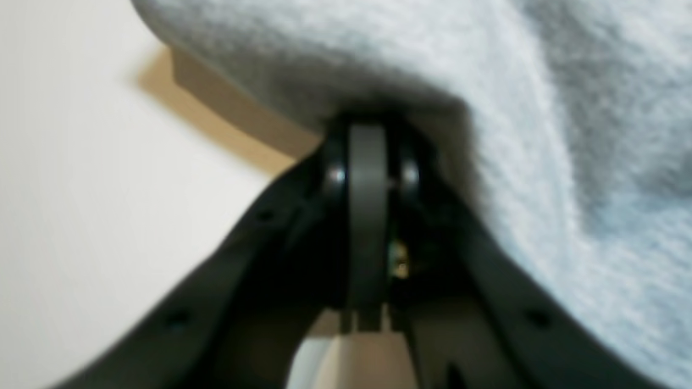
If you measured straight from point (176, 131) to point (145, 151) with a ruler, what would you get?
10 millimetres

How far does the camera sit from point (92, 15)?
135 millimetres

How far is point (173, 269) from point (123, 265)?
14 millimetres

i need the depth for point (145, 151)
131 millimetres

what's the real distance point (93, 167) to point (154, 214)
23 millimetres

